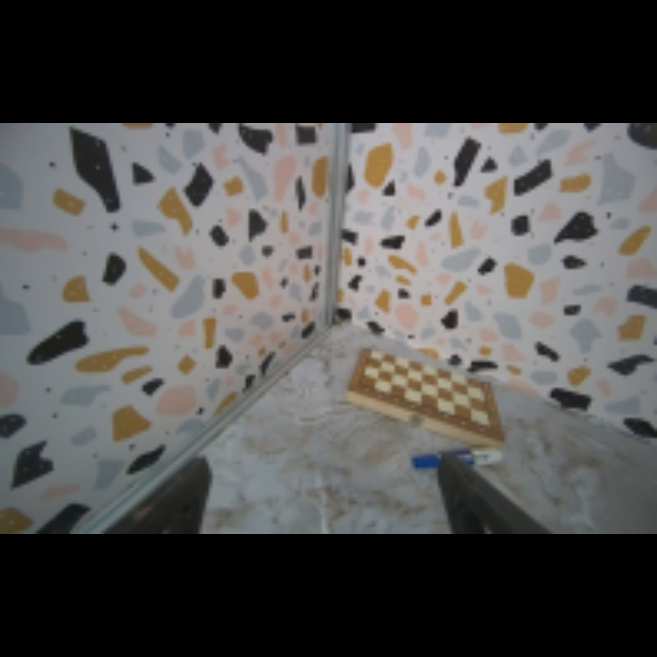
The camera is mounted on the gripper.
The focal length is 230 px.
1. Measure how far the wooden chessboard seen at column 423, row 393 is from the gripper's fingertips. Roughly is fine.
Distance is 34 cm.
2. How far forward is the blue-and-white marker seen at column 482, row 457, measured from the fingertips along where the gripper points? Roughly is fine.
About 15 cm, forward only.
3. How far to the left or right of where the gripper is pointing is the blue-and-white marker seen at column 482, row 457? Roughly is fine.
My estimate is 22 cm to the right.
